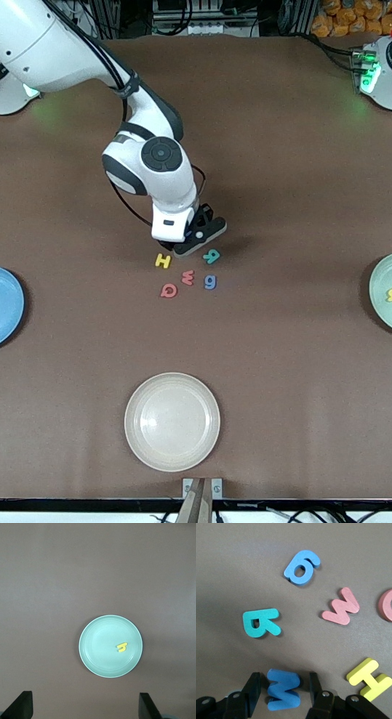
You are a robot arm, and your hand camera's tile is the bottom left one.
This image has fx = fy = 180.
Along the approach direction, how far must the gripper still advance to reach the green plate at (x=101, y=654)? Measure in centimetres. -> Roughly 42.3cm ahead of the tips.
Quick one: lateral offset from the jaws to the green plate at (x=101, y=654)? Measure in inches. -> Around 0.8in right.
